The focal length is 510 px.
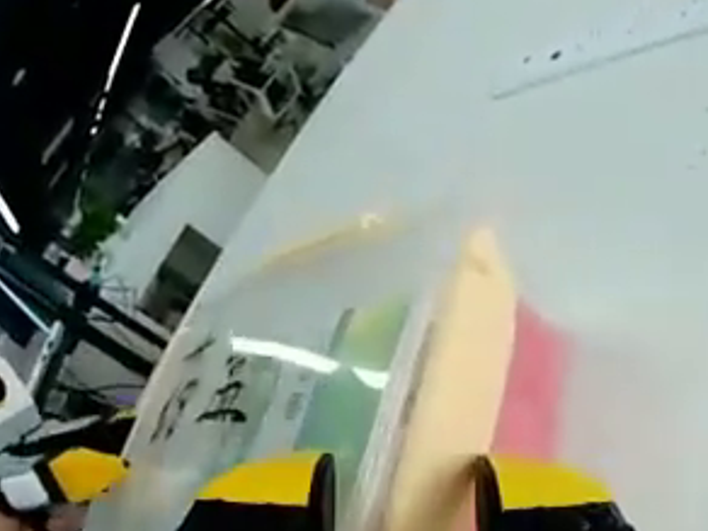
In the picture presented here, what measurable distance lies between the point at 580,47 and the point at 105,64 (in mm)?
5744

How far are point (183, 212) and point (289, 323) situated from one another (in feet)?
6.651

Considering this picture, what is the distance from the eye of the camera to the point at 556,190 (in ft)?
0.871

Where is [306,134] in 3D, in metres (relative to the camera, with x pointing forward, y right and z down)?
(0.765, -0.074, -0.200)

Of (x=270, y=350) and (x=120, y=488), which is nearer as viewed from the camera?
(x=270, y=350)

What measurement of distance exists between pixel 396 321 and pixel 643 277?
0.116 metres

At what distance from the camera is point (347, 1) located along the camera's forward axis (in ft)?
6.402

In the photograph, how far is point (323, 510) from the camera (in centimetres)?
9.6

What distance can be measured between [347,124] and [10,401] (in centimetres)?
49.2

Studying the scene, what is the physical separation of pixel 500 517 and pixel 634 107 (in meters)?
0.251

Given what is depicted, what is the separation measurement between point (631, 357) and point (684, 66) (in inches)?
7.01

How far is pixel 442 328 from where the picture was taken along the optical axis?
0.452 feet

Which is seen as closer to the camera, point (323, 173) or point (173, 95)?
point (323, 173)

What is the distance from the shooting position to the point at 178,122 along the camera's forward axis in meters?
4.996

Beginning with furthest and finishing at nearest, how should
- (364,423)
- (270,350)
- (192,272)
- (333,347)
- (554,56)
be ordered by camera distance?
(192,272)
(554,56)
(270,350)
(333,347)
(364,423)

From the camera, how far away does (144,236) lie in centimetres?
213.3

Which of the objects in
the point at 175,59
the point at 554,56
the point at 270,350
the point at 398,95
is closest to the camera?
the point at 270,350

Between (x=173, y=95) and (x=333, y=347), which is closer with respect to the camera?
(x=333, y=347)

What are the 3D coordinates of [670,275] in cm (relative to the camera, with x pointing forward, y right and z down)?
(18.1, 12.9, 0.6)

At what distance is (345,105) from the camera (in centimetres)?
69.5

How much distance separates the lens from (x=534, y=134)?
0.311 m

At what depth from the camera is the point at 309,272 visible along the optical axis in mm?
220

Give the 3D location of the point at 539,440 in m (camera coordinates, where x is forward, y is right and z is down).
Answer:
(0.181, 0.070, 0.069)
